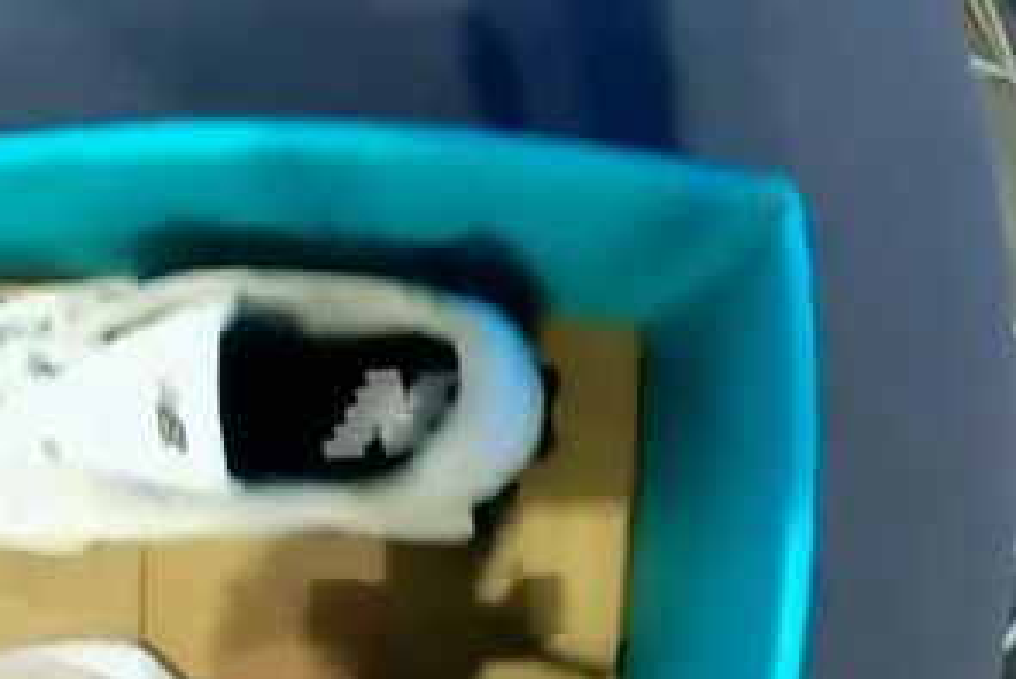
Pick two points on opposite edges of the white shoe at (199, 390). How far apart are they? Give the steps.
True size: about 7.7 cm
Opposite edges: (198, 531), (201, 272)
Size in pixels = sqrt((201 - 198)^2 + (531 - 272)^2) = 259 px
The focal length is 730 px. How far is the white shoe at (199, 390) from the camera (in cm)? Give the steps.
Depth = focal length * true size / size in pixels = 730 * 7.7 / 259 = 21.7 cm
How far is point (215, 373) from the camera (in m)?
0.185
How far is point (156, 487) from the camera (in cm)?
19.4
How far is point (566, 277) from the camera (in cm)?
25.6
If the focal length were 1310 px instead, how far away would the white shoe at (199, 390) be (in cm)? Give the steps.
Depth = focal length * true size / size in pixels = 1310 * 7.7 / 259 = 38.9 cm
